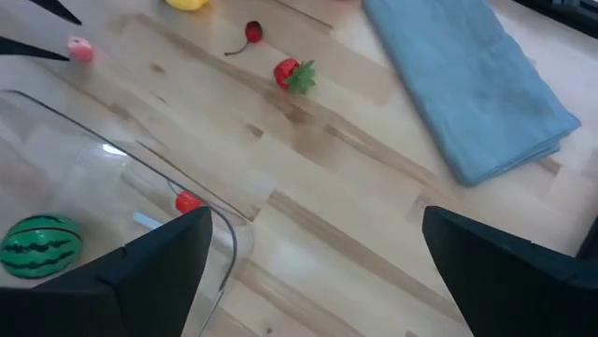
Prompt: What's the planar correction from the current tool axis to the small red cherry located at (254, 33)?
A: left 2.4 inches, then up 3.0 inches
B: right 2.4 inches, then up 3.0 inches
C: left 2.4 inches, then down 3.0 inches
D: right 2.4 inches, then down 3.0 inches
Response: A

Prompt: how much do we translate the arm in the plane normal to the approach direction to target the strawberry located at (293, 73)
A: left 0.6 inches, then up 1.4 inches
B: left 0.6 inches, then down 1.4 inches
Response: A

Prompt: How far must the jaws travel forward to reach the level of the small red cherry located at (254, 33)?
A: 7.5 inches
B: 3.6 inches
C: 10.9 inches
D: 5.2 inches
Response: C

Prompt: how much further forward from fingertips to the strawberry located at (293, 73)
A: 5.1 inches
B: 1.6 inches
C: 2.9 inches
D: 9.2 inches
Response: D

